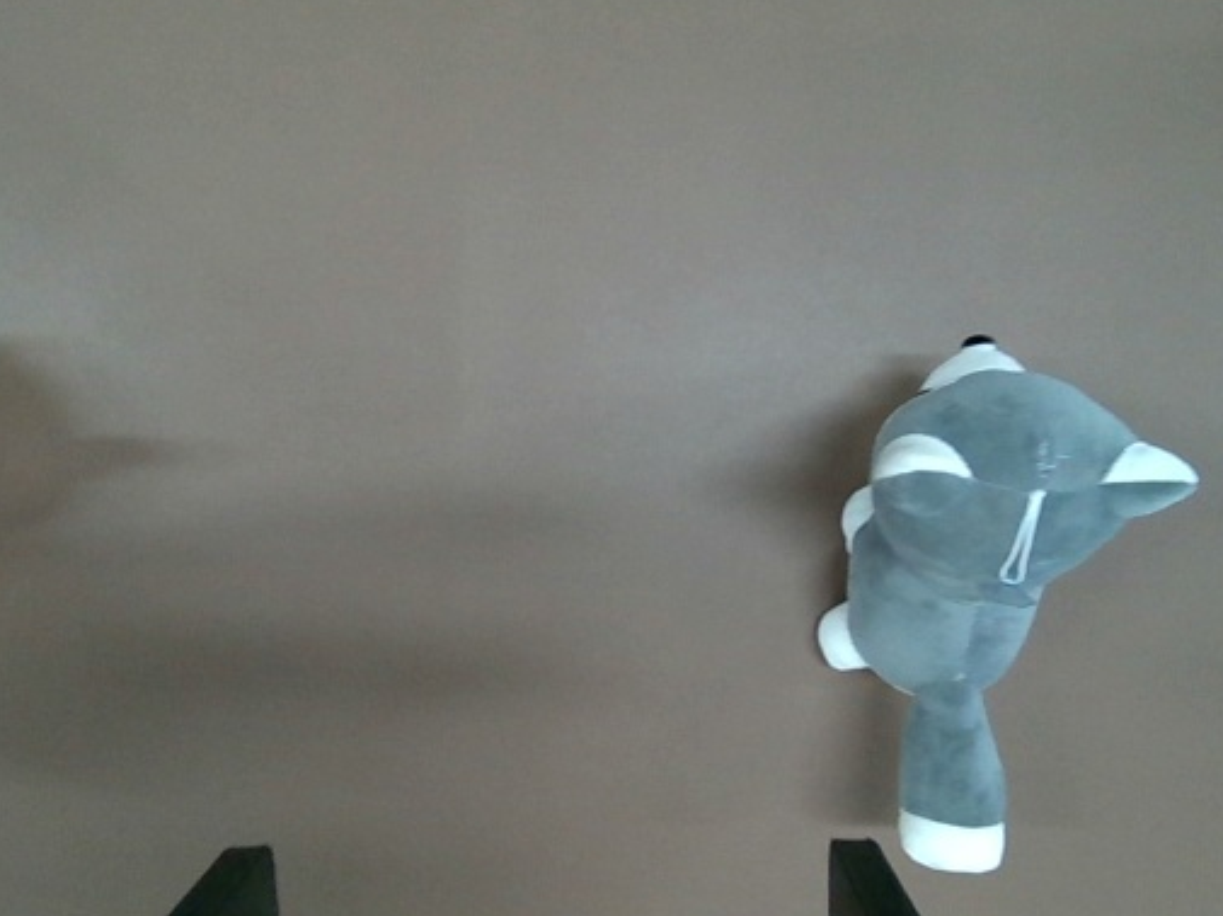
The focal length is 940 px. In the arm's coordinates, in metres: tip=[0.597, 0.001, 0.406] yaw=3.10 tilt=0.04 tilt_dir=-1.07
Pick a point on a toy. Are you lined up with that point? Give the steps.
Toy: at (1006, 473)
Spot straight below the gripper: (605, 558)
Error right in the picture ~ 0.179 m
Error up in the picture ~ 0.054 m
Picture right, in the arm's axes = (cos(yaw), sin(yaw)) = (cos(3.10), sin(3.10)) = (-0.999, 0.042)
Picture up, in the arm's axes = (-sin(yaw), cos(yaw)) = (-0.042, -0.999)
Move = error right * picture right + error up * picture up = 0.179 * (-0.999, 0.042) + 0.054 * (-0.042, -0.999) = (-0.181, -0.046) m
Target = tip + move = (0.597, 0.001) + (-0.181, -0.046) = (0.416, -0.045) m
Length of the move = sqrt((-0.181)**2 + (-0.046)**2) = 0.187 m
Lined up (within 0.02 m)? 0.187 >= 0.02, so no
